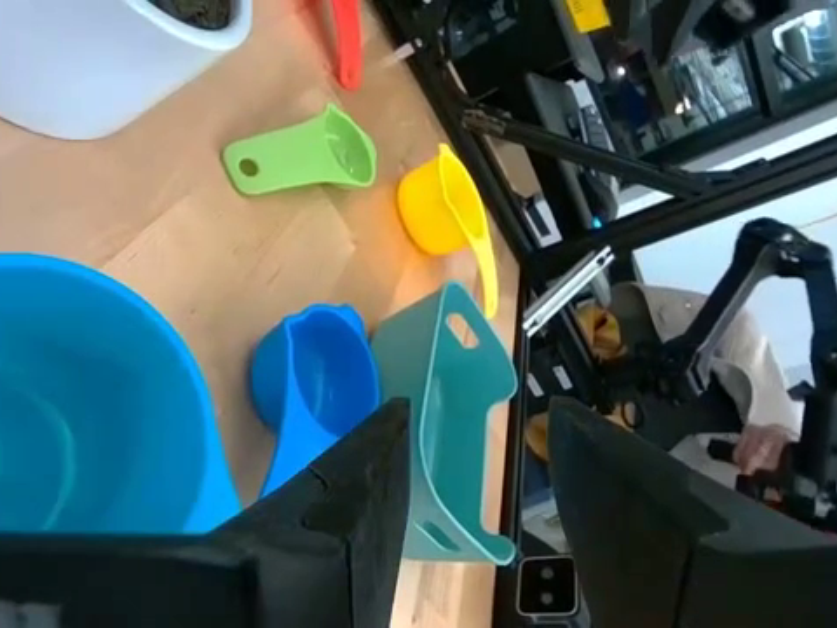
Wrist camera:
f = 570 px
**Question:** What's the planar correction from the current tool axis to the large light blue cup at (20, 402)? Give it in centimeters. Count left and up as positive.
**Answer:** +13.1, -2.5

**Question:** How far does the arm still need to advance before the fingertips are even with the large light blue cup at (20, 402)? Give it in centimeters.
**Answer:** 5.2

